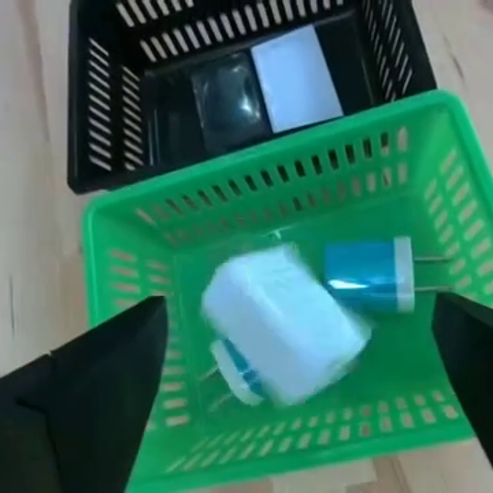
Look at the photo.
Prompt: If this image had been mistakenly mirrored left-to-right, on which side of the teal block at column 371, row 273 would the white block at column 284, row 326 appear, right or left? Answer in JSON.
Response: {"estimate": "right"}

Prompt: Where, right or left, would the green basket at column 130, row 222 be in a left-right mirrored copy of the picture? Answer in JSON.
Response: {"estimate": "right"}

